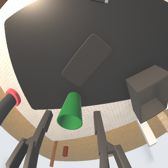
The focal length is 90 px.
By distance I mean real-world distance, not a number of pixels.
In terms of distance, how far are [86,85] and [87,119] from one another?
17.3cm

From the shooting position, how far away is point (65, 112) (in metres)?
0.200

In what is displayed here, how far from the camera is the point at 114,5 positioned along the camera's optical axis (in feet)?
0.545

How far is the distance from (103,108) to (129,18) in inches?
13.13

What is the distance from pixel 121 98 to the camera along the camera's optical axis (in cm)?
30.9

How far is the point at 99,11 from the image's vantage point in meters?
0.180

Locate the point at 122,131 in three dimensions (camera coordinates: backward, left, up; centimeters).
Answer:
(-185.5, -96.7, -122.0)

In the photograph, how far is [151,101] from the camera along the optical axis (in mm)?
306

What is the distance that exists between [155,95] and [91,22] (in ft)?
1.280

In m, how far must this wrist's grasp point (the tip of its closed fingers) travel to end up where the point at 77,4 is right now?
0.272

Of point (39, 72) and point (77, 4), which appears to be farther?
point (39, 72)

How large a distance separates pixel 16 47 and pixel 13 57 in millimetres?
42

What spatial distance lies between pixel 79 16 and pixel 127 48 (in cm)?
16.6

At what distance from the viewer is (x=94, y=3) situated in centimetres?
16.8

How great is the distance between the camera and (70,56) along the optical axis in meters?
0.245

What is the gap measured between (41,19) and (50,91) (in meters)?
0.244

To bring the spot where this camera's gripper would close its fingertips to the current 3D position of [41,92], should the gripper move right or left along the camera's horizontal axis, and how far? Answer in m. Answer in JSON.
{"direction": "left", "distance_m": 0.143}

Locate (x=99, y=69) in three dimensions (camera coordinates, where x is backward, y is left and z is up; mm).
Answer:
(-260, -48, 45)

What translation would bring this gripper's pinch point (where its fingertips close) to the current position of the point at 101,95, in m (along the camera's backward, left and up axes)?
(-0.171, -0.080, 0.007)

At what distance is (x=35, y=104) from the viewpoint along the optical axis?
0.335 metres

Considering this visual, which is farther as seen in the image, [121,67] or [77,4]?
[121,67]

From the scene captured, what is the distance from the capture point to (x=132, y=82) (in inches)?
9.41

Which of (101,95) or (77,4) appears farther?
(101,95)

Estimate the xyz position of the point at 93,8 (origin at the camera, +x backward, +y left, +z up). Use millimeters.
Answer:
(-176, -22, 209)
